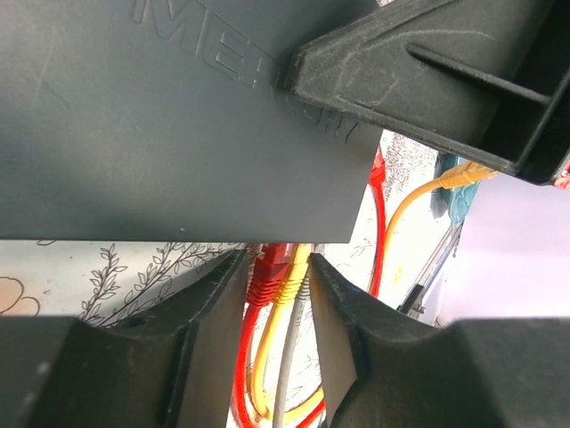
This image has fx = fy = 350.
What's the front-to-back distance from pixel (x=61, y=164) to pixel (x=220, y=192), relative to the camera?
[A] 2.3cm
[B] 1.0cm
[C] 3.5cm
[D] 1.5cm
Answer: C
